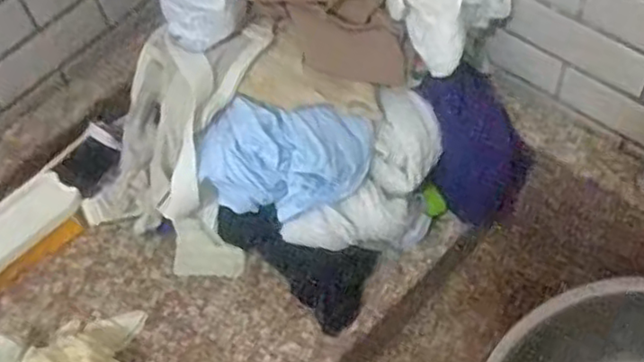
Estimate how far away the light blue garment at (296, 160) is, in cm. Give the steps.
Endpoints: (197, 158), (372, 158)
Real span ≈ 15.6 cm
Span in the image = 372 - 197 = 175 px
Focal length ≈ 690 px
Depth = focal length × real span / span in the image = 690 × 15.6 / 175 = 61.5 cm
